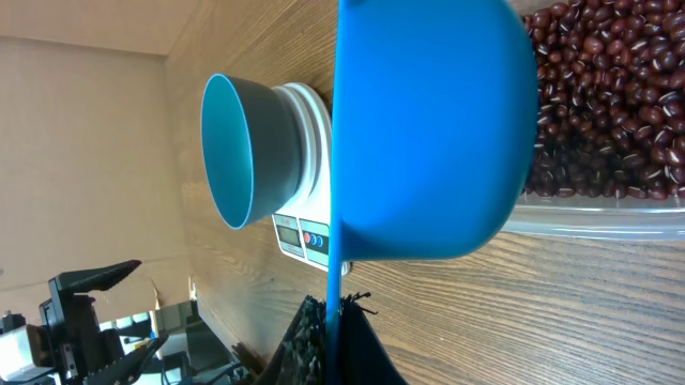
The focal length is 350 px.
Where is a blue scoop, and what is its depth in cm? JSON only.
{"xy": [436, 87], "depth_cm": 7.2}
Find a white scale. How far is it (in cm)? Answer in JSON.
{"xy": [303, 217], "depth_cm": 41.8}
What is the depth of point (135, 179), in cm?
100.1
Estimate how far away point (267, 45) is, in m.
0.488
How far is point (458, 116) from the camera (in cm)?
7.3
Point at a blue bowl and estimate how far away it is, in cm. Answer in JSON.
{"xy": [248, 128], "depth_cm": 30.9}
